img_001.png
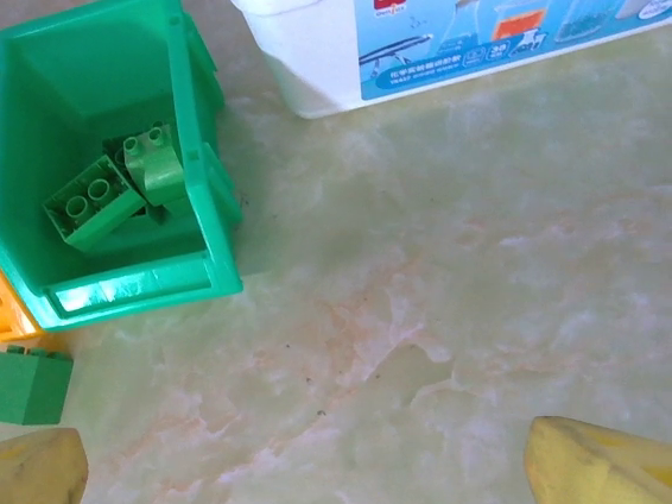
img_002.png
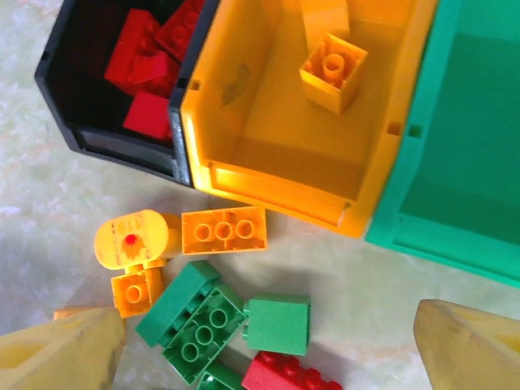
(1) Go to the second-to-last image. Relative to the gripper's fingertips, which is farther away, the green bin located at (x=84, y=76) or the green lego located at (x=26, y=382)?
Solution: The green bin.
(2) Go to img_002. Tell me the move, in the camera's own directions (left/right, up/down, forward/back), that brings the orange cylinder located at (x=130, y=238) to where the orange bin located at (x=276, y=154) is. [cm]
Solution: Right by 11 cm, up by 6 cm, forward by 1 cm.
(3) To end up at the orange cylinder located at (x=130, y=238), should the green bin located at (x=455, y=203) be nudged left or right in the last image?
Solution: Left.
